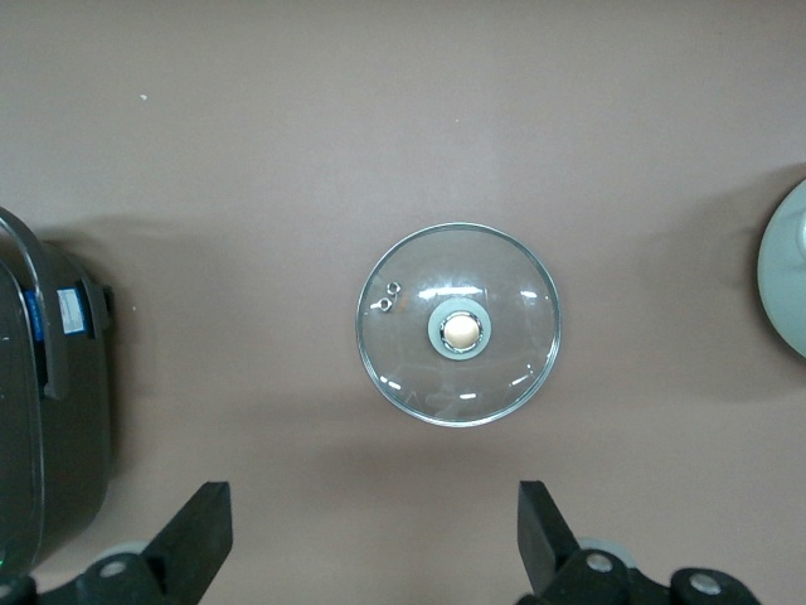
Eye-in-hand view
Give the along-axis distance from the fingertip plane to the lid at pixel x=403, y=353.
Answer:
41.2 centimeters
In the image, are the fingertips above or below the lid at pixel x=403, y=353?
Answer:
below
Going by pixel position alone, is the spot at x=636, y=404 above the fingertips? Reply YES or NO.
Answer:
YES
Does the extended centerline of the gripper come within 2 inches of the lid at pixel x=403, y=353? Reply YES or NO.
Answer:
YES
